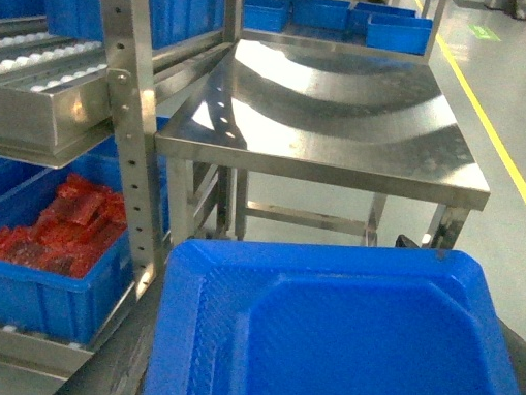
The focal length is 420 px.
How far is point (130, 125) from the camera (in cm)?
65.8
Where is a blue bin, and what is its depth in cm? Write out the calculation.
Pixel: (263, 321)
Edges: (158, 320), (497, 320)
Apparent span = 497 - 158 = 339 px
Actual span ≈ 5.7 cm
Distance = focal length * actual span / apparent span = 420 * 5.7 / 339 = 7.1 cm
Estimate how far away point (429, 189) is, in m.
0.659
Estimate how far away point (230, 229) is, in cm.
161.8
